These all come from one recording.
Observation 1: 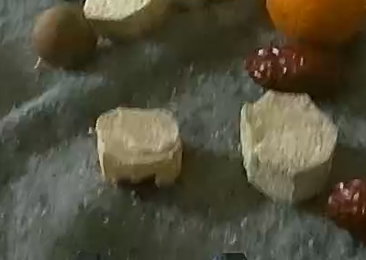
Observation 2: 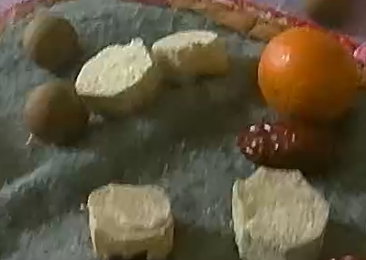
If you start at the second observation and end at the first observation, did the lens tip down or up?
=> Down
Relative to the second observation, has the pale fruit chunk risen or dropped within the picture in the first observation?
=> Risen
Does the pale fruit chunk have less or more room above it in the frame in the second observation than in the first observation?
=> More
